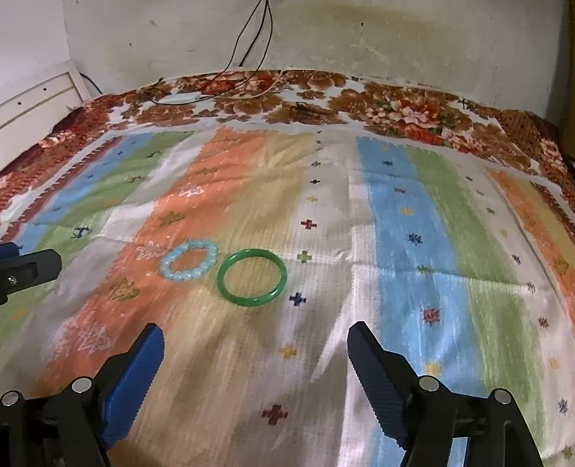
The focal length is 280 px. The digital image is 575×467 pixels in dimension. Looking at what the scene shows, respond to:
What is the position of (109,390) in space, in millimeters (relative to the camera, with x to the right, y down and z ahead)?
(-51, 45, 61)

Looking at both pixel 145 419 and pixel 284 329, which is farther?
pixel 284 329

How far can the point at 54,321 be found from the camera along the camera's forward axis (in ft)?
0.727

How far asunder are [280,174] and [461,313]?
0.338m

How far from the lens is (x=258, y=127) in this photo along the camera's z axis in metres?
0.631

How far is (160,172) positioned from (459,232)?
0.511m

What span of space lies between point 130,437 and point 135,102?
1.037m

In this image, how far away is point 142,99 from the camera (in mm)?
846

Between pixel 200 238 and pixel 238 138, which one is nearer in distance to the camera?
pixel 200 238

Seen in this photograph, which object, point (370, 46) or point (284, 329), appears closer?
point (284, 329)

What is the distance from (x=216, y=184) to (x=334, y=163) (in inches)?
8.22

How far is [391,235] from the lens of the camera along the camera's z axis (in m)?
0.342

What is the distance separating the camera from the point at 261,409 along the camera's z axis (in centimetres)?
18.7

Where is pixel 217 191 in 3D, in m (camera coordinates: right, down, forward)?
(-0.107, -0.066, 0.422)

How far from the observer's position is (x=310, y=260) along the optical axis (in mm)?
309

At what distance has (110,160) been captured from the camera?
1.778ft

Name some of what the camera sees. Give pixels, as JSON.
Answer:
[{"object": "bracelet", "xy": [188, 260]}, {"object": "bangle", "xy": [252, 277]}, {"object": "headboard", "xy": [14, 117]}]

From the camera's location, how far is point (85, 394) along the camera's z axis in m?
0.055
